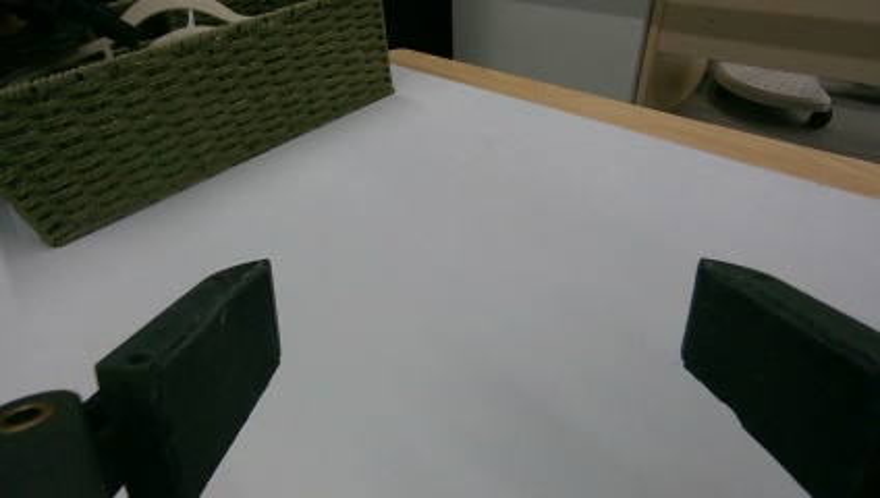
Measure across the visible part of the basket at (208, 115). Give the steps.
Physical size ≈ 11.2 cm
Edge pixels: (176, 45), (214, 172)
Size in pixels = √((214 - 176)² + (172 - 45)²) = 133 px
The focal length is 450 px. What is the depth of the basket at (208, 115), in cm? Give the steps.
Depth = focal length · physical size / size in pixels = 450 · 11.2 / 133 = 37.9 cm
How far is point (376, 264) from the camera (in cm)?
31.9
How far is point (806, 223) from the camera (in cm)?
30.9
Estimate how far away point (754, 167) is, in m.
0.364
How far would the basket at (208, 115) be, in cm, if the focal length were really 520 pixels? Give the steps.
Depth = focal length · physical size / size in pixels = 520 · 11.2 / 133 = 43.8 cm
